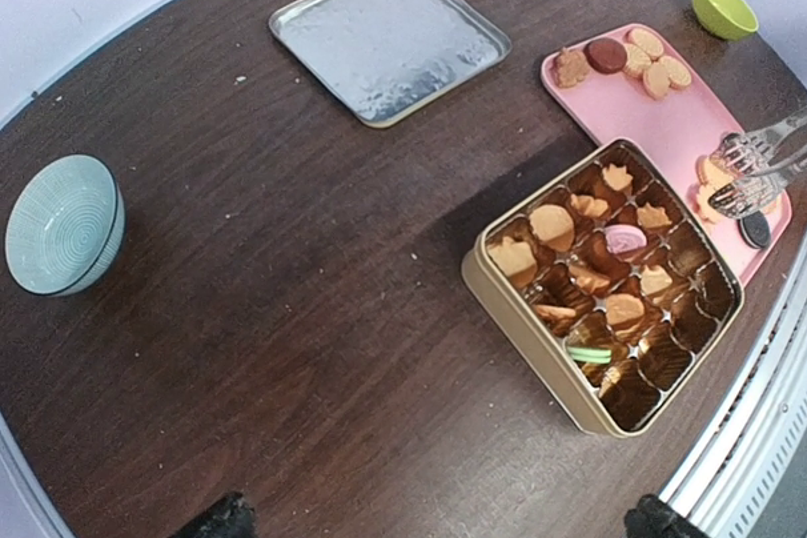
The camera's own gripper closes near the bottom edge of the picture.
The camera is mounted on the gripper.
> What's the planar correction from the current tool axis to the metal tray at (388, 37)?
left by 53mm and up by 156mm
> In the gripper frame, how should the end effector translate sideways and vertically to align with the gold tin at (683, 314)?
right by 208mm and down by 71mm
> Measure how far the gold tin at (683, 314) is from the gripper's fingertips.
approx 329mm
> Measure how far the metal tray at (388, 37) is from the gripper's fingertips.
approx 429mm
